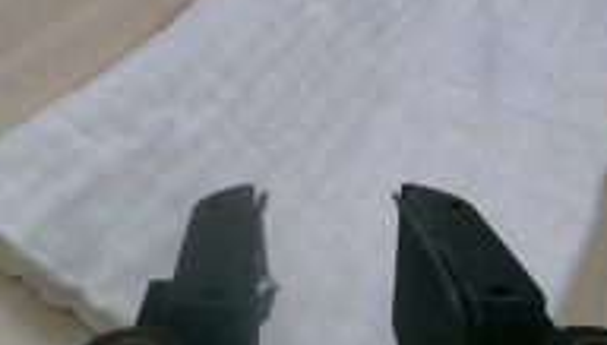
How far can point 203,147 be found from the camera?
0.17m

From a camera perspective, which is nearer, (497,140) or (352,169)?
(352,169)

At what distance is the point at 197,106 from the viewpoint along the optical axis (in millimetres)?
173

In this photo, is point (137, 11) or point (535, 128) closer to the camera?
point (137, 11)

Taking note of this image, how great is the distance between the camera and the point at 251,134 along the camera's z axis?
178 mm

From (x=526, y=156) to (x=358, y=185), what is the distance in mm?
68

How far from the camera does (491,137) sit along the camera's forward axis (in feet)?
0.74

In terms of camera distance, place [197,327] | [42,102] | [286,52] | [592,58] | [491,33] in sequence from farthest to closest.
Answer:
[592,58], [491,33], [286,52], [42,102], [197,327]

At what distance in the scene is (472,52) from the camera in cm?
24.4

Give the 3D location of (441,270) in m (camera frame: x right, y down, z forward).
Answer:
(0.016, 0.012, 0.084)

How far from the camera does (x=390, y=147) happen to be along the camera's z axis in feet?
0.67

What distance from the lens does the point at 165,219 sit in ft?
0.50

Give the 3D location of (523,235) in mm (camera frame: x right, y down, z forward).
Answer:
(64, 19, 205)

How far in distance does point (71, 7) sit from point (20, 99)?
0.04m

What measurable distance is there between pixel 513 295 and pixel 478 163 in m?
0.15

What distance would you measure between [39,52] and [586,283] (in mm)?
172

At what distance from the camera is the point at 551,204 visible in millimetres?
218

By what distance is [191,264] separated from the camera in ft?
0.28

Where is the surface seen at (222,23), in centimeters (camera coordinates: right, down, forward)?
(-2.3, -4.1, 19.1)

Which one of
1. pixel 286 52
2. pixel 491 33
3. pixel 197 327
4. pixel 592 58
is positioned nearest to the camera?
pixel 197 327

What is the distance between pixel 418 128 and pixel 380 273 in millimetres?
55

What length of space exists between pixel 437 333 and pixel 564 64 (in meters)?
0.21

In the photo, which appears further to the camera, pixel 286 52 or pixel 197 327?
pixel 286 52
